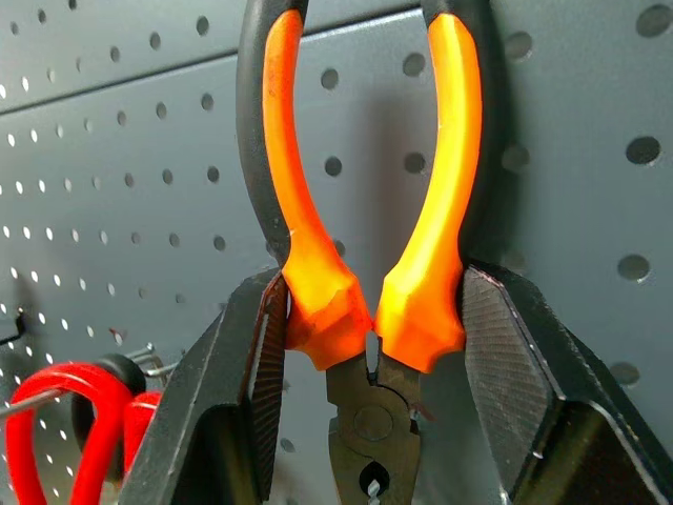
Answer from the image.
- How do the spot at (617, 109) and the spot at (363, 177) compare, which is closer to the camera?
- It looks like the spot at (617, 109) is nearer.
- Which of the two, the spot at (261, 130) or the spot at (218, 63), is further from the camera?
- That would be the spot at (218, 63).
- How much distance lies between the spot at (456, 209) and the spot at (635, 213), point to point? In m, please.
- roughly 0.04 m
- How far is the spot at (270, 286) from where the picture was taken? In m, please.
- 0.08 m or so.
